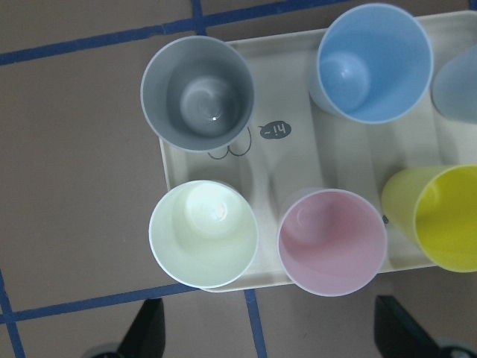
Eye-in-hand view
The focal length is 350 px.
### When pixel columns are numbered from the left, which object has the smaller column index, the pink cup located at 332,242 or the yellow cup located at 440,215?
the pink cup

### Trimming one side off the image so that the yellow cup located at 440,215 stays in, which side goes, the left or right?
left

### If I'm looking into the lens and want the pink cup located at 332,242 moved next to the grey cup located at 197,93, do I move it to my right or left?
right

### Which of the yellow cup located at 440,215 or the grey cup located at 197,93 would a wiper moving downward from the image's top border reach sooner?
the grey cup

### On a round trip from its current spot to the grey cup located at 197,93 and back, does the gripper's outbound leg head left in the camera view?
yes

